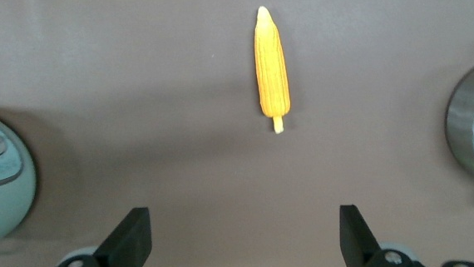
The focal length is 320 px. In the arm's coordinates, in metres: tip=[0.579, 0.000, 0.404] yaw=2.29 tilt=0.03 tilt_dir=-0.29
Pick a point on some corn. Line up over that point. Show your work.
Corn: pixel (271, 74)
Where the gripper would land: (264, 99)
Error right in the image ≈ 0.012 m
Error up in the image ≈ 0.041 m
Image right, in the arm's axes = (cos(yaw), sin(yaw)) = (cos(2.29), sin(2.29)) = (-0.659, 0.752)
Image up, in the arm's axes = (-sin(yaw), cos(yaw)) = (-0.752, -0.659)
Move = error right × image right + error up × image up = 0.012 × (-0.659, 0.752) + 0.041 × (-0.752, -0.659) = (-0.039, -0.018) m
Target = tip + move = (0.579, 0.000) + (-0.039, -0.018) = (0.540, -0.018) m
Distance to move = √((-0.039)² + (-0.018)²) = 0.043 m
Lined up before moving (within 0.02 m)? 0.043 ≥ 0.02, so no
